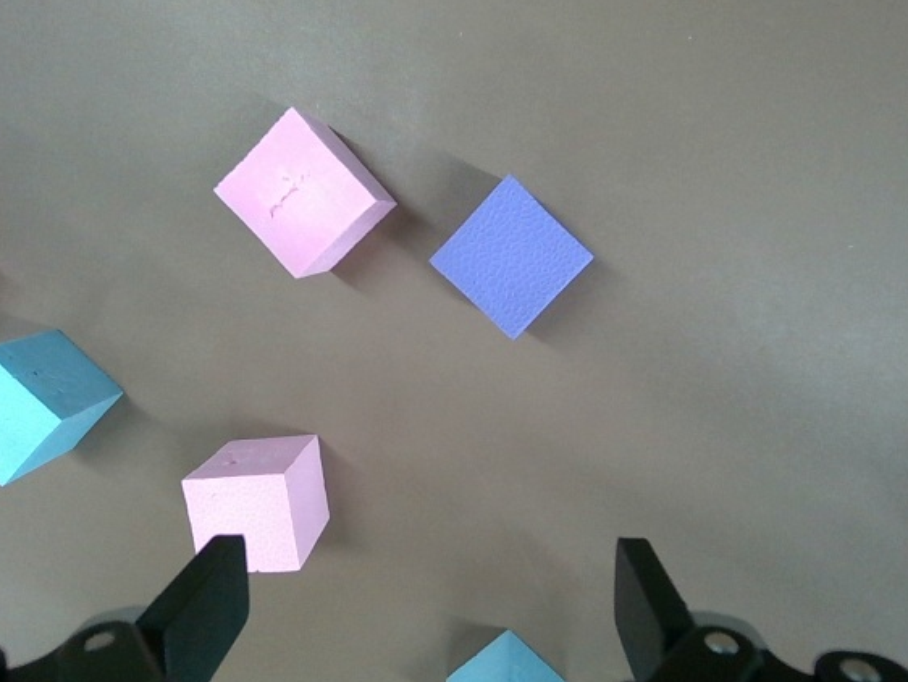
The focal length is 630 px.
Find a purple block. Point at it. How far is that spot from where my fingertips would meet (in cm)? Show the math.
Where the fingertips would meet: pixel (431, 573), depth ≈ 16.4 cm
Purple block: pixel (259, 490), depth ≈ 35.1 cm
Forward = object depth - fingertip depth = 35.1 - 16.4 = 18.7 cm
Right of the fingertips ≈ -10.8 cm
Down from the fingertips ≈ 2.4 cm
Total distance = √(forward² + right² + down²) = √(18.7² + (-10.8)² + 2.4²) = 21.7 cm
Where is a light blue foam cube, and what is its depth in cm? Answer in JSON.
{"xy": [506, 681], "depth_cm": 38.3}
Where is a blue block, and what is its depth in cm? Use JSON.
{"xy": [29, 395], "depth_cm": 35.1}
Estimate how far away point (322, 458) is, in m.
0.41
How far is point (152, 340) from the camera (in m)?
0.40
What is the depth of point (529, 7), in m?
0.35
